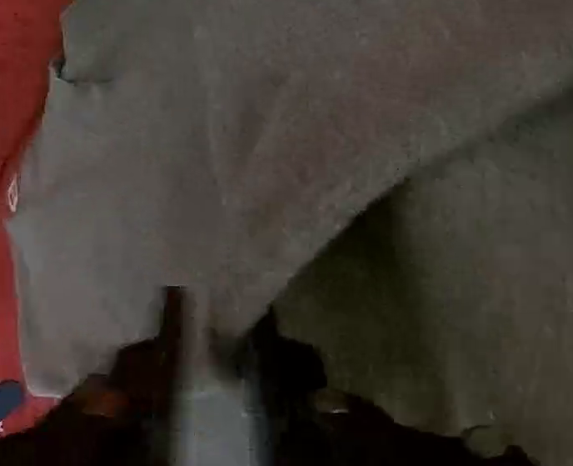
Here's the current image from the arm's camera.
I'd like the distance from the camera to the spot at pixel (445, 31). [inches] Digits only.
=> 4.8
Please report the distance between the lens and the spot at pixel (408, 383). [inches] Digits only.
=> 5.9
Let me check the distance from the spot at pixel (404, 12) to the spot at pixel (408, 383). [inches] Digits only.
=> 4.2
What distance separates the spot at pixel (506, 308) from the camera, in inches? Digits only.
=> 5.0
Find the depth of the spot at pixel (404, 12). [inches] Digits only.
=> 5.2
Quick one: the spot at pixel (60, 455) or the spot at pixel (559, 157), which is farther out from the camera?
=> spot at pixel (559, 157)
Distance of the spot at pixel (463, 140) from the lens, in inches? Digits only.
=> 4.9
